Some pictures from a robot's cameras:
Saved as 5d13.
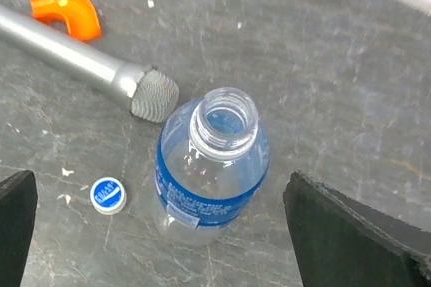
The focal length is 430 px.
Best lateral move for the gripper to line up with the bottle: right.
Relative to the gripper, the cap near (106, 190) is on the left.
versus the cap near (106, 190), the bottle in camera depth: closer
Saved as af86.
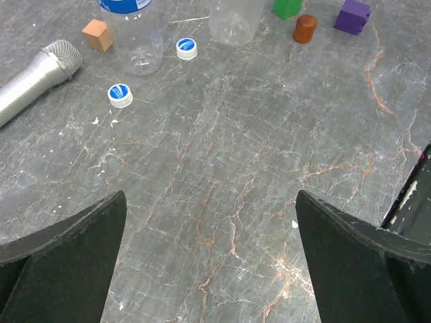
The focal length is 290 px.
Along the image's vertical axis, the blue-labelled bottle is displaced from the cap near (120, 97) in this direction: up.
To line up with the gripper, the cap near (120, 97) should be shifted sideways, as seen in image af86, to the right.
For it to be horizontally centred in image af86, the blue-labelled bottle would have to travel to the right.
